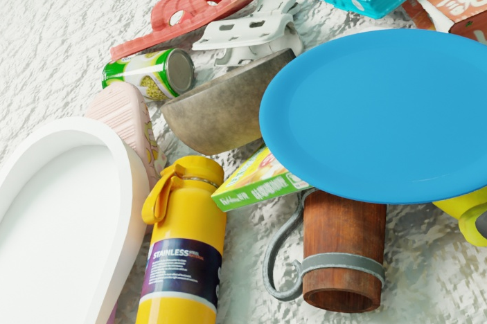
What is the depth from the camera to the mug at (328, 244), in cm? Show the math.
Opposite edges: (264, 253), (383, 253)
Actual size across the line of sight ≈ 10.8 cm
Size in the image = 383 - 264 = 119 px
Focal length ≈ 640 px
Depth = focal length × actual size / size in the image = 640 × 10.8 / 119 = 58.1 cm
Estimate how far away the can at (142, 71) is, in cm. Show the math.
Opposite edges: (102, 85), (194, 69)
Actual size across the line of sight ≈ 13.1 cm
Size in the image = √((194 - 102)² + (85 - 69)²) = 93 px
Depth = focal length × actual size / size in the image = 640 × 13.1 / 93 = 90.2 cm
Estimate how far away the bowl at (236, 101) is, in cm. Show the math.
Opposite edges: (164, 118), (295, 55)
Actual size across the line of sight ≈ 16.3 cm
Size in the image = √((295 - 164)² + (118 - 55)²) = 145 px
Depth = focal length × actual size / size in the image = 640 × 16.3 / 145 = 71.9 cm
